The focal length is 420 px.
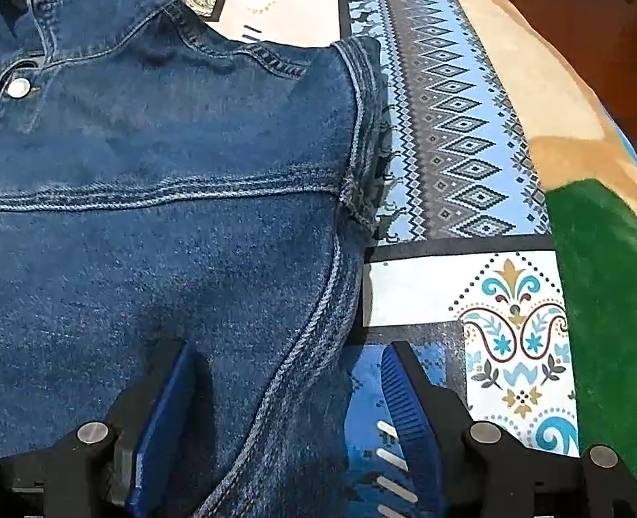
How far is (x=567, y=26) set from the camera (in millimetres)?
1153

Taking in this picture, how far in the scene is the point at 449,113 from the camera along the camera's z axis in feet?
0.628

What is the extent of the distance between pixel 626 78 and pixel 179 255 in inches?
59.98

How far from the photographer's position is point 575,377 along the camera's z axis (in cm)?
13.0

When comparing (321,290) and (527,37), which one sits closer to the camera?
(321,290)

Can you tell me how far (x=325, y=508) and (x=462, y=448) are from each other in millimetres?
52

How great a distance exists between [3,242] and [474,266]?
0.617 ft

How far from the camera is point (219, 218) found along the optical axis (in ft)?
0.464

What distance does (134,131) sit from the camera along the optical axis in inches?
7.65

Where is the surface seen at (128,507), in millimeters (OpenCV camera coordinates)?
(-33, 45, 60)

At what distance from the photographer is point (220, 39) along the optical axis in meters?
0.249

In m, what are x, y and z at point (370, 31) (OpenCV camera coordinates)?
(0.035, -0.142, 0.234)

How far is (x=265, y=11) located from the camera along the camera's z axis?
0.268 meters

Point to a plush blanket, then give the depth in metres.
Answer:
(631, 289), 0.143 metres

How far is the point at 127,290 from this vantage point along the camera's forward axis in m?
0.127

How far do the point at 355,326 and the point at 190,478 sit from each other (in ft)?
0.258

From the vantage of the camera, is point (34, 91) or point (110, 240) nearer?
point (110, 240)

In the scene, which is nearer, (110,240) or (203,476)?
(203,476)
